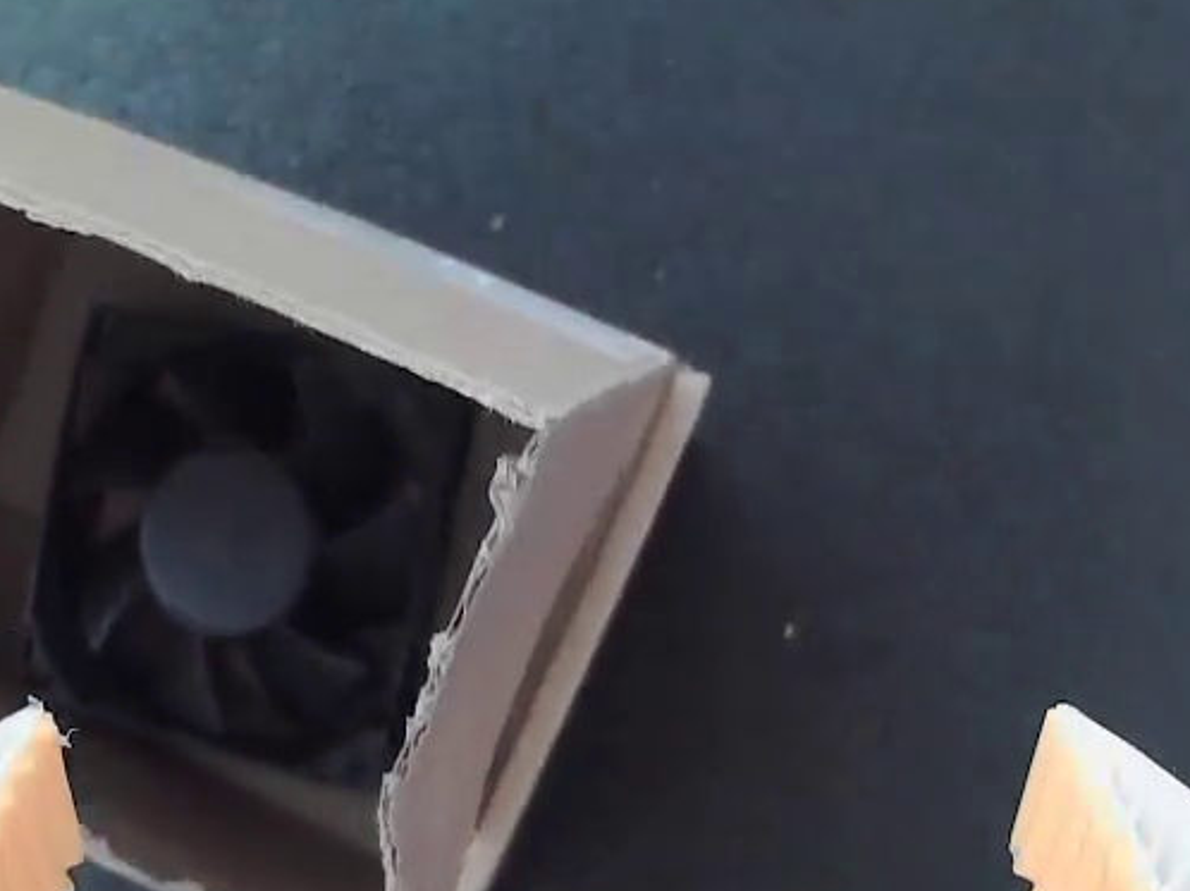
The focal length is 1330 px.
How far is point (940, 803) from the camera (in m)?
0.31
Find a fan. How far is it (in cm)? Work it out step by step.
Pixel: (240, 560)
Endpoints: (50, 495), (438, 580)
Size in the image = sqrt((438 - 50)**2 + (580 - 495)**2) = 397 px
True size ~ 9.5 cm
Depth = focal length * true size / size in the image = 1330 * 9.5 / 397 = 31.8 cm
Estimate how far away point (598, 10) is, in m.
0.32
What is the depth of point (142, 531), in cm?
29.4
